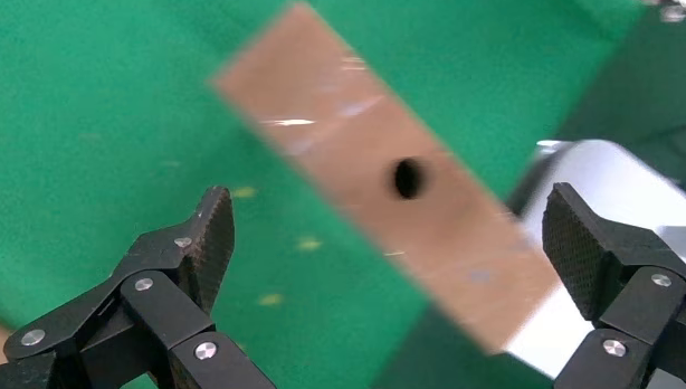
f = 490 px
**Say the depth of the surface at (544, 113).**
Maybe 0.522m.

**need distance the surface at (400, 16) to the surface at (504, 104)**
~0.144m

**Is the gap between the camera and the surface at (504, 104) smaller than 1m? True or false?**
true

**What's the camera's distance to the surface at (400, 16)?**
The depth is 0.464m.

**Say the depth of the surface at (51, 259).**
Estimated at 0.417m.

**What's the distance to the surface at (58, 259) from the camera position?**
Looks like 0.418m.

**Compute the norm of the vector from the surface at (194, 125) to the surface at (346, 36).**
The distance is about 0.163m.

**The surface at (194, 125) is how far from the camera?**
It's roughly 0.435m from the lens.

